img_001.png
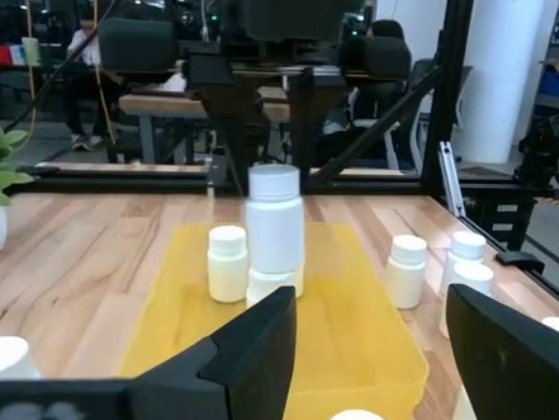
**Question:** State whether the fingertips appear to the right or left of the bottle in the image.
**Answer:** left

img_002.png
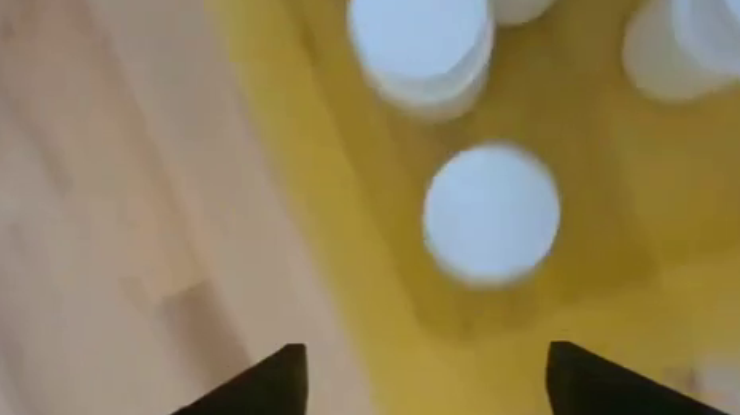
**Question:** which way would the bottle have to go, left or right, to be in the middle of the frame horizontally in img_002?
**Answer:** left

